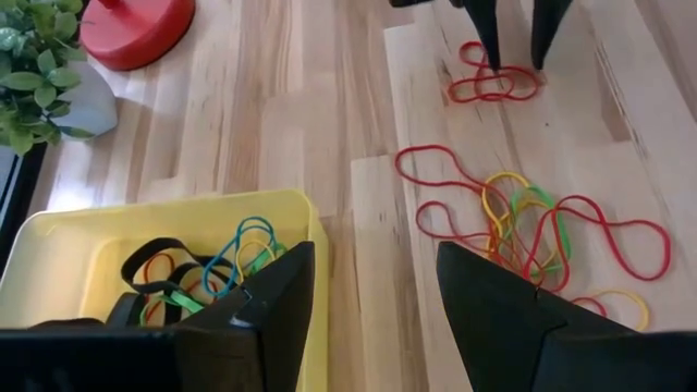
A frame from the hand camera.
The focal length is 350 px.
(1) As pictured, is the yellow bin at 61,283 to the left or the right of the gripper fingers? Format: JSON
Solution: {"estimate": "left"}
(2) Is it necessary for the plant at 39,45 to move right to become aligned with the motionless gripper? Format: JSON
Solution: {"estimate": true}
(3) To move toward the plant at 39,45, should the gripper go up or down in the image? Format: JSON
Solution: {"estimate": "up"}
